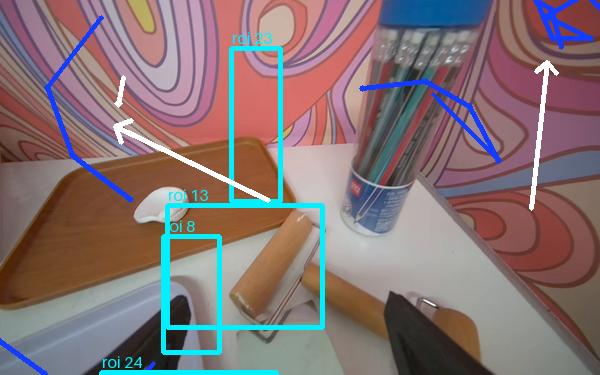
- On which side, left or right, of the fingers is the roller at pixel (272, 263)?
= left
